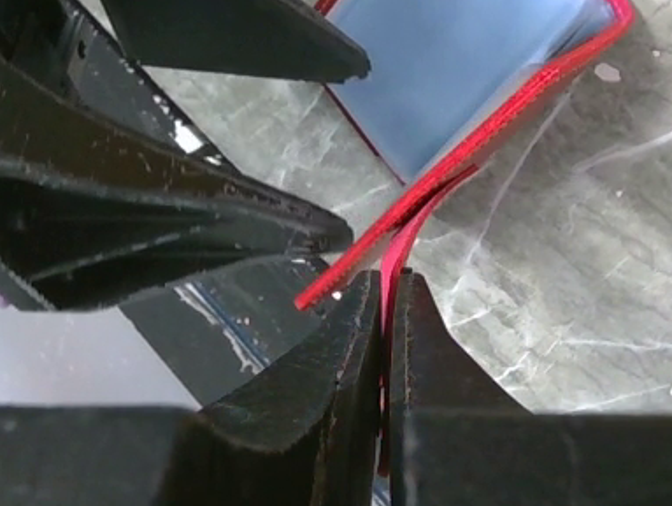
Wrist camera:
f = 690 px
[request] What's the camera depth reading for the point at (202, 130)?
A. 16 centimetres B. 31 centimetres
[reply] B.
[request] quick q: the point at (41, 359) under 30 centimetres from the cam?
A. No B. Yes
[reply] A.
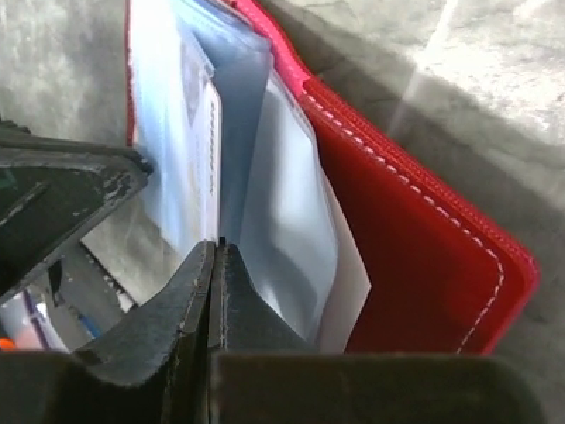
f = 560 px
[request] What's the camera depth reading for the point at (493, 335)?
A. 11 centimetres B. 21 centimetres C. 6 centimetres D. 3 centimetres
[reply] A.
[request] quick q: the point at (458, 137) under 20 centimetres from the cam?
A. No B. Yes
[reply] B.
